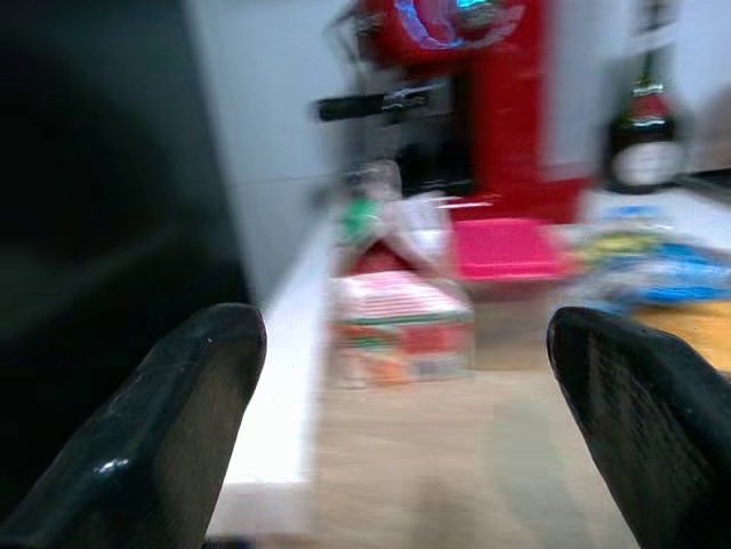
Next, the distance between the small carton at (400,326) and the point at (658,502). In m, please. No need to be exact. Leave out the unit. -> 0.19
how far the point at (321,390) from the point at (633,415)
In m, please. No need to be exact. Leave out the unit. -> 0.22
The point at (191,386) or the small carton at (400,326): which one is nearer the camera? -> point at (191,386)
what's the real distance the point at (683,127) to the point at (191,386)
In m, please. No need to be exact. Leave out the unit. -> 0.69
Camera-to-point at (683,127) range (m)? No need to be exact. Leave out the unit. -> 0.58
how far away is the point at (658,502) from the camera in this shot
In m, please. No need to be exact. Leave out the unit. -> 0.07
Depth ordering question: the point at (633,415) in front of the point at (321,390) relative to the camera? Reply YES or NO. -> YES.
